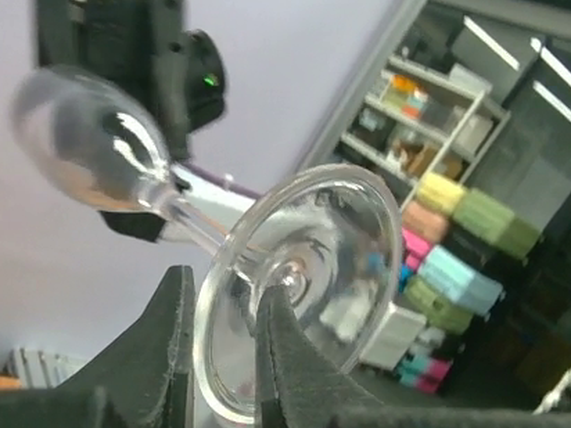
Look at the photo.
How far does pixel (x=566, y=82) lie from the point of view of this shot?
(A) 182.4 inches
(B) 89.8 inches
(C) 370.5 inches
(A)
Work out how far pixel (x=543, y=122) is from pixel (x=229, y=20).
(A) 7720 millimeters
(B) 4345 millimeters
(B)
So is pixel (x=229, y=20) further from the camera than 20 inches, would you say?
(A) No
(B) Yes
(B)
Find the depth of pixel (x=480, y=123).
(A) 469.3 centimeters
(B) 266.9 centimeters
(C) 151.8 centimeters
(A)
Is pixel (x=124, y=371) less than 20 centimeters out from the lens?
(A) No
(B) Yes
(B)
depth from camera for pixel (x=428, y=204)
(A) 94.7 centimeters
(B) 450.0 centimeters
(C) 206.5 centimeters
(B)
